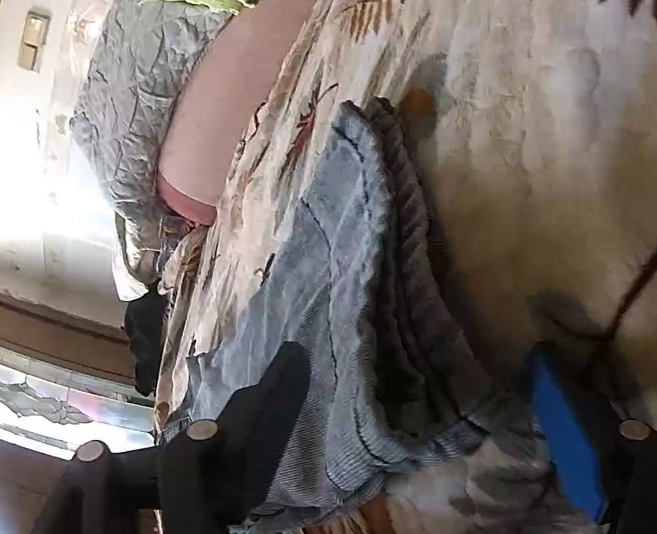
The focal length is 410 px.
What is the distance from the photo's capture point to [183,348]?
31.33 inches

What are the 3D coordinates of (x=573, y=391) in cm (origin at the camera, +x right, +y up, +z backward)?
(5.5, -3.1, -8.1)

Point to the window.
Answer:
[4, 390]

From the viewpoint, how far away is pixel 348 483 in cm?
15.3

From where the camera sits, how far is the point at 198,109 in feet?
2.536

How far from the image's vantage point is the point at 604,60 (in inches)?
3.72

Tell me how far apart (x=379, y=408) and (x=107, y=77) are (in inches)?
39.67

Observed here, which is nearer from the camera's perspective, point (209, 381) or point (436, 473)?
point (436, 473)

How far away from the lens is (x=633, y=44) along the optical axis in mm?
84

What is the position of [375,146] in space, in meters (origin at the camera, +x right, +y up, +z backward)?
(0.019, 0.052, -0.172)

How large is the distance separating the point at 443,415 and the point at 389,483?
68 millimetres

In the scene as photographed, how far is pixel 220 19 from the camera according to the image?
63.4 cm

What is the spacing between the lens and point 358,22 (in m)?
0.344

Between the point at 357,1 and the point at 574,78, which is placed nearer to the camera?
the point at 574,78

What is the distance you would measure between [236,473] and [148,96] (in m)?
0.845

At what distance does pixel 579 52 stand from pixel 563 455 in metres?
0.122

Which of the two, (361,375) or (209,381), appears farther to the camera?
(209,381)

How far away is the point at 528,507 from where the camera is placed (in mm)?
105
